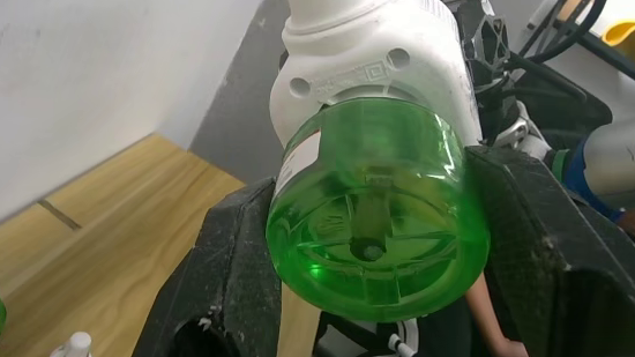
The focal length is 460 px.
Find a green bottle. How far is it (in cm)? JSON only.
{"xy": [378, 236], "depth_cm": 8.8}
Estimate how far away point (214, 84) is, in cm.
76.0
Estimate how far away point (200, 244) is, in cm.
7.5
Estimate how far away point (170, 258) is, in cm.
40.0
